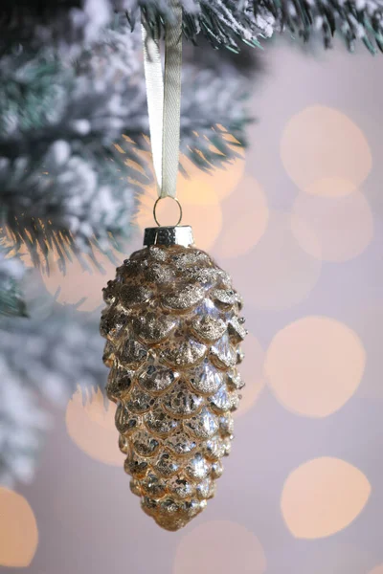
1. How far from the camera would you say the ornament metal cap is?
32.5 centimeters.
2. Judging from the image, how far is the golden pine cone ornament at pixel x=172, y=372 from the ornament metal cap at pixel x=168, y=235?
5.2 centimeters.
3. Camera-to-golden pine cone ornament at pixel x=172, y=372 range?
30.4 centimeters.
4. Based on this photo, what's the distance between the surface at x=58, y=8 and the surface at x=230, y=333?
15.0 centimeters.
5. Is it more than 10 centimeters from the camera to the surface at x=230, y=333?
Yes.
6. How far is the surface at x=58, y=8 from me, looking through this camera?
36.1 centimeters.
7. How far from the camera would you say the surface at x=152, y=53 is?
33.5 centimeters.
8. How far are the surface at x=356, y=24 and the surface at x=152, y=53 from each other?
7.6 centimeters.
